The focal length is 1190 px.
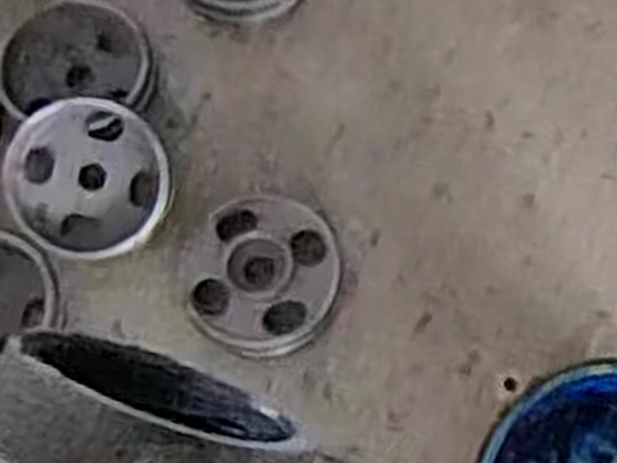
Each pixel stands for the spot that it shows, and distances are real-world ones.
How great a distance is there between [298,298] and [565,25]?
238 mm

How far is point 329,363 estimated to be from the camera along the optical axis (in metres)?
0.652

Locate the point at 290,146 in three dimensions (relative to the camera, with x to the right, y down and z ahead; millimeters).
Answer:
(-10, -50, 705)

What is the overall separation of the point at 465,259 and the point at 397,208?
5.0 centimetres

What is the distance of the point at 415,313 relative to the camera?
66.5cm

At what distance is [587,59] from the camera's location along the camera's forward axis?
0.707m

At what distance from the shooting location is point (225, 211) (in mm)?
678

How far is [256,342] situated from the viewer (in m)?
0.648

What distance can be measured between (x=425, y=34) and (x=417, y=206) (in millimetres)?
109

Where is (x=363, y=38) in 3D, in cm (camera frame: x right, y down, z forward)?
(3.3, -11.7, 72.0)

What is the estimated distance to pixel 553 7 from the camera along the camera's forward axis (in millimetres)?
718

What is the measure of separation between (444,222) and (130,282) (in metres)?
0.179

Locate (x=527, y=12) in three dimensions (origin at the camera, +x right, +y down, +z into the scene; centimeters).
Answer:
(13.4, -13.5, 71.9)

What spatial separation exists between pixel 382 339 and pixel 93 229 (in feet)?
0.567

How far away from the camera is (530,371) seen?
2.124 ft

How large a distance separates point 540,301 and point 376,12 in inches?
8.02

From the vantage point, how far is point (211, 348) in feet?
2.164

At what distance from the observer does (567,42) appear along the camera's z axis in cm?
71.1
